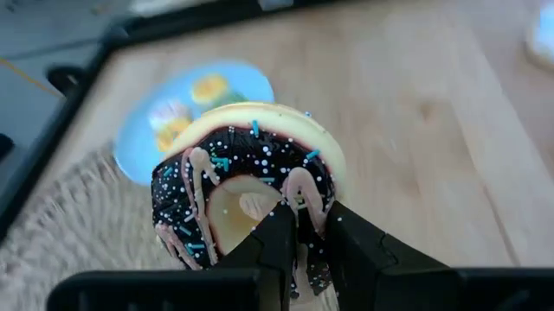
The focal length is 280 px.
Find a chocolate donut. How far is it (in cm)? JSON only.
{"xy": [243, 168], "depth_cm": 9.3}
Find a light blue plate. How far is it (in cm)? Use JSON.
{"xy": [137, 155], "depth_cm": 30.4}
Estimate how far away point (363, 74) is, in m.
0.306
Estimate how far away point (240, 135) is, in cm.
9.2
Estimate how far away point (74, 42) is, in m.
2.429
